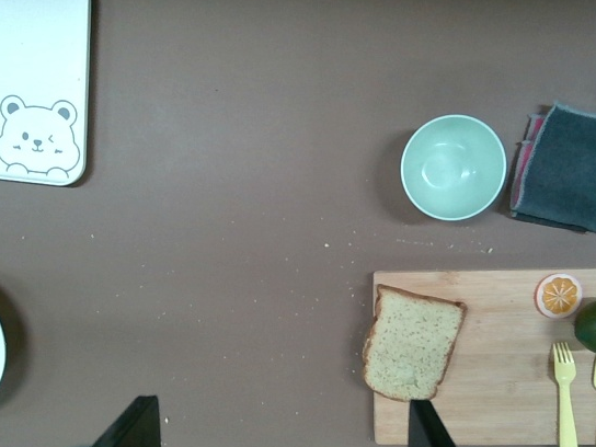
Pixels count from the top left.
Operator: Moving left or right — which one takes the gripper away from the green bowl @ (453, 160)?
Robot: left
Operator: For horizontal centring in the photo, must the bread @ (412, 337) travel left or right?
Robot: left
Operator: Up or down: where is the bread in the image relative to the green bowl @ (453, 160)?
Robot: down
